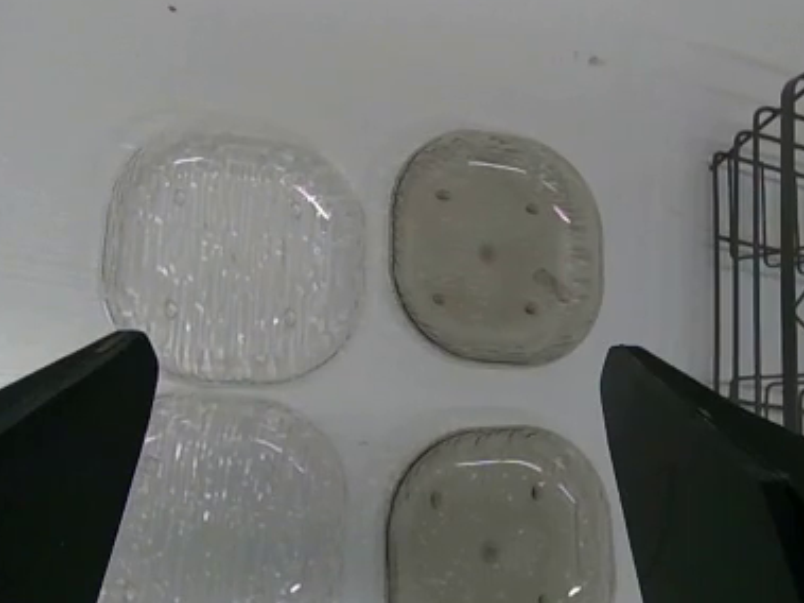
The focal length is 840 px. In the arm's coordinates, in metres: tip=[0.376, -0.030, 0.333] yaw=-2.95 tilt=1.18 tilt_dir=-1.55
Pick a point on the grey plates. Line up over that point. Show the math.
Grey plates: at (497, 247)
Spot straight below the gripper: (178, 439)
Error right in the picture ≈ 0.185 m
Error up in the picture ≈ 0.122 m
Picture right, in the arm's axes = (cos(yaw), sin(yaw)) = (cos(-2.95), sin(-2.95)) = (-0.982, -0.190)
Picture up, in the arm's axes = (-sin(yaw), cos(yaw)) = (0.190, -0.982)
Move = error right × picture right + error up × picture up = 0.185 × (-0.982, -0.190) + 0.122 × (0.190, -0.982) = (-0.158, -0.155) m
Target = tip + move = (0.376, -0.030) + (-0.158, -0.155) = (0.218, -0.185) m
Distance to move = √((-0.158)² + (-0.155)²) = 0.221 m
Already lined up (within 0.02 m)? 0.221 ≥ 0.02, so no
